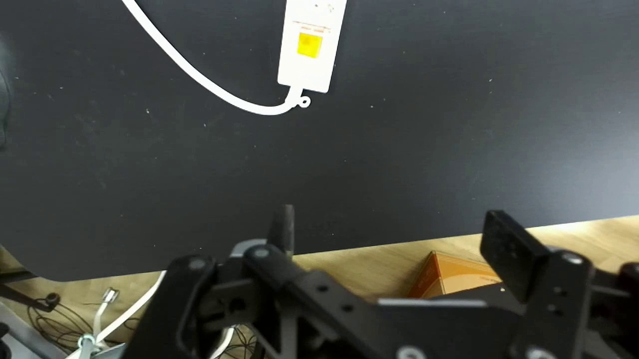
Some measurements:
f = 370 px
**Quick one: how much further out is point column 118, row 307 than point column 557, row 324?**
Approx. 71.7 inches

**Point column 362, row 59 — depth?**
Approx. 14.5 inches

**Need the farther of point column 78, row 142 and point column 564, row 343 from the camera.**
Point column 78, row 142

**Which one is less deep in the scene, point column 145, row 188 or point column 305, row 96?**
Point column 305, row 96

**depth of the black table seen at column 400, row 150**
Approx. 16.7 inches

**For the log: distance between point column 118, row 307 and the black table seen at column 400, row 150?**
Approx. 78.4 inches

